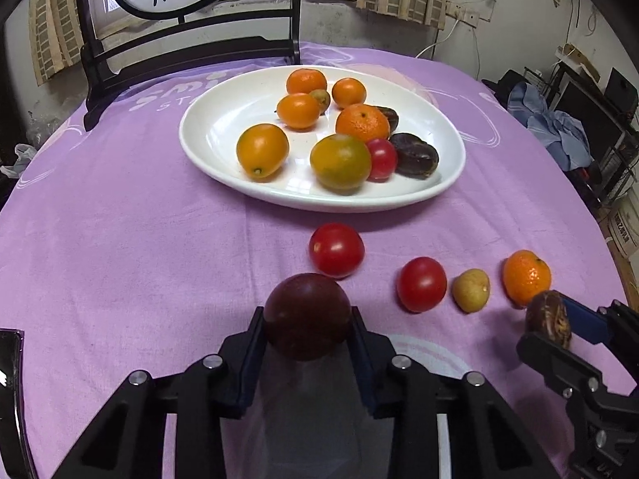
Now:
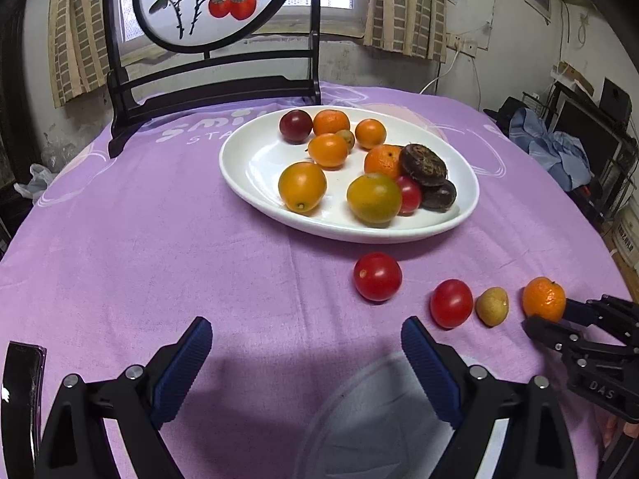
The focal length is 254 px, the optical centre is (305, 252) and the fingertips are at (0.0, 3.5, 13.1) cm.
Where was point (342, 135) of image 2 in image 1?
[315, 95]
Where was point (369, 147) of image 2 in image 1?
[344, 107]
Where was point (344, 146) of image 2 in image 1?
[315, 106]
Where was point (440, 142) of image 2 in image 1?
[426, 105]
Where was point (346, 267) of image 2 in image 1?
[304, 238]
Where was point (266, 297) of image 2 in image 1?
[217, 272]
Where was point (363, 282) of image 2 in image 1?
[317, 256]
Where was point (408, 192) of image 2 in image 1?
[381, 156]
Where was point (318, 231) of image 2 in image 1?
[275, 199]
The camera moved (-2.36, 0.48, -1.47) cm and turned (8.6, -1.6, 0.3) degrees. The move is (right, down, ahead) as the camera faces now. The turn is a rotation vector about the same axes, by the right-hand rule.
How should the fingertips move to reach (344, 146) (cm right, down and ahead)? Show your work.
In image 1: (315, 106)
Lens distortion: too large to triangulate
Depth by eye ≈ 22.7 cm
Right of the camera ≈ 3.7 cm
Down from the camera ≈ -10.2 cm
Offset = (right, down, depth) − fingertips = (3.7, -10.2, 22.7) − (0.0, 3.5, 13.1) = (3.7, -13.7, 9.6) cm
Would closing now pinch that exact spot? no
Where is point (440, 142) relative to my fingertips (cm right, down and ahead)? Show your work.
In image 1: (426, 105)
Lens distortion: too large to triangulate
Depth by eye ≈ 25.5 cm
Right of the camera ≈ 16.2 cm
Down from the camera ≈ -13.3 cm
Offset = (right, down, depth) − fingertips = (16.2, -13.3, 25.5) − (0.0, 3.5, 13.1) = (16.2, -16.8, 12.4) cm
Would closing now pinch that exact spot? no
